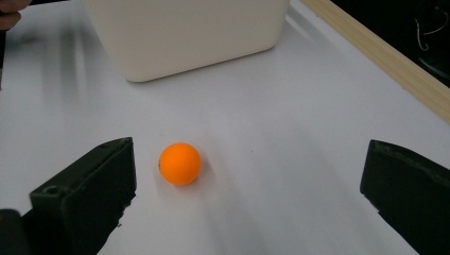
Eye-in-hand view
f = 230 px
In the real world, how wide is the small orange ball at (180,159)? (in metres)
Approximately 0.038 m
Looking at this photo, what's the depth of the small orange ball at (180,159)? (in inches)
Approximately 8.1 in
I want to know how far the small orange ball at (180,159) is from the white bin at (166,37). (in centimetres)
Approximately 14.4 cm
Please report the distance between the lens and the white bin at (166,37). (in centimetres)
Approximately 26.0 cm
